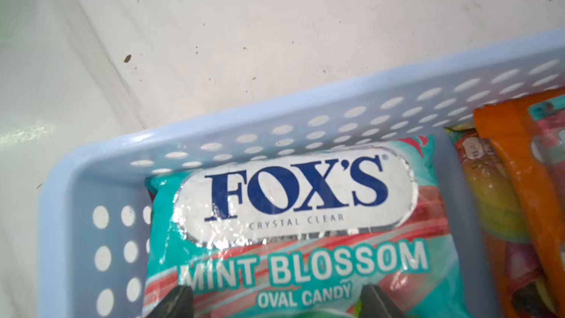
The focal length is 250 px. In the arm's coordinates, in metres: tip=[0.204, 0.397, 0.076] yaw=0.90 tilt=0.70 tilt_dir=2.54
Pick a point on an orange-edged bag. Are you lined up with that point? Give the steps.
Orange-edged bag: at (526, 202)
Where the gripper would land if lowered vertically: (276, 299)
Offset right in the image ~ 0.112 m
Offset up in the image ~ 0.035 m
Image right, in the arm's axes = (cos(yaw), sin(yaw)) = (cos(0.90), sin(0.90)) = (0.622, 0.783)
Image up, in the arm's axes = (-sin(yaw), cos(yaw)) = (-0.783, 0.622)
Move = offset right * image right + offset up * image up = 0.112 * (0.622, 0.783) + 0.035 * (-0.783, 0.622) = (0.042, 0.109) m
Target = tip + move = (0.204, 0.397) + (0.042, 0.109) = (0.246, 0.506) m
Distance to move = sqrt(0.042**2 + 0.109**2) = 0.117 m
Lined up (within 0.02 m)? 0.117 >= 0.02, so no
